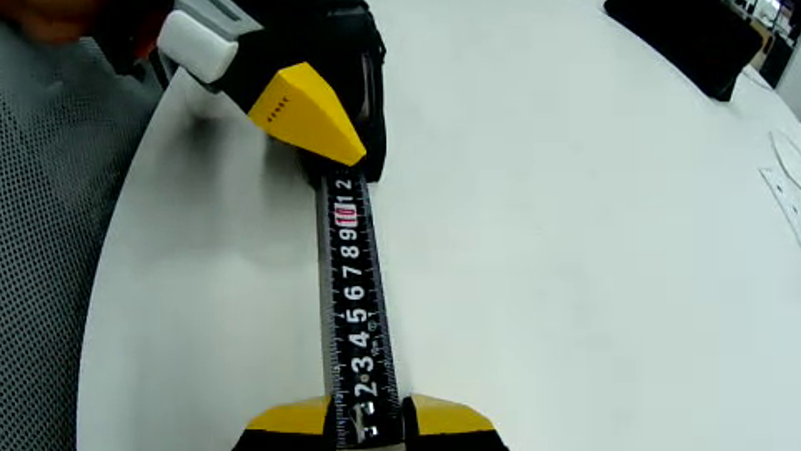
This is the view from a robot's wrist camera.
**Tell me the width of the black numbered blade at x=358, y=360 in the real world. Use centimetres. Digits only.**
2.2

